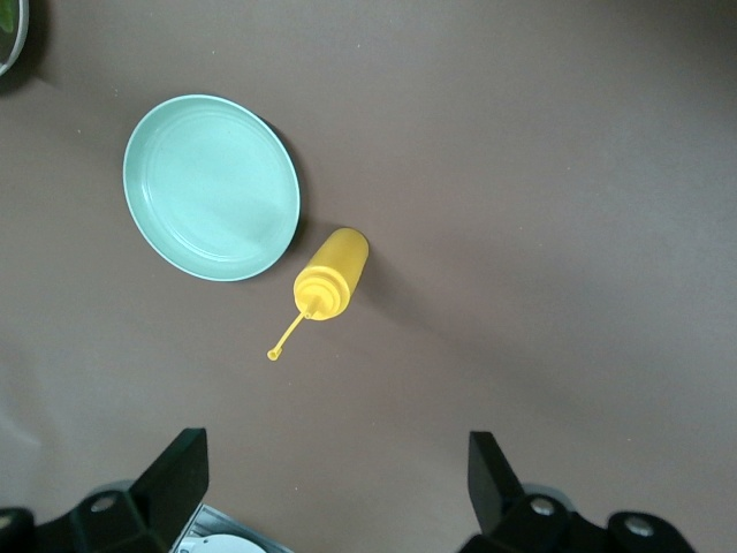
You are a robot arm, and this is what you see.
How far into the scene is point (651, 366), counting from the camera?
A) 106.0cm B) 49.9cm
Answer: B)
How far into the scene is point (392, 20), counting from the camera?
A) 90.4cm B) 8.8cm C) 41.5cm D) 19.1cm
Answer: C)
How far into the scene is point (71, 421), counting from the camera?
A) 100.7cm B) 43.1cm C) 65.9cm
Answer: C)
